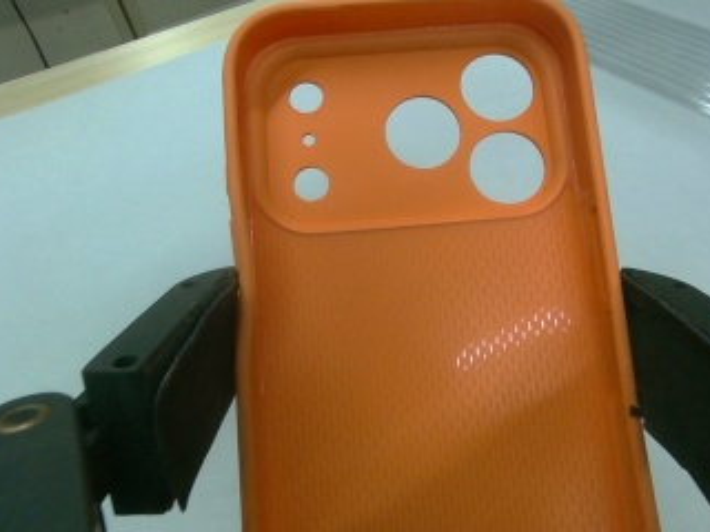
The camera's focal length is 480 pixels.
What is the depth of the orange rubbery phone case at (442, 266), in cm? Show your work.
Physical span: about 6.6 cm
Opposite edges: (241, 276), (615, 259)
Apparent span = sqrt((615 - 241)^2 + (276 - 259)^2) = 374 px
Depth = focal length * physical span / apparent span = 480 * 6.6 / 374 = 8.5 cm
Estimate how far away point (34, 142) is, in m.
0.288
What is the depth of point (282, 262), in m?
0.090
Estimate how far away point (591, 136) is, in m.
0.086
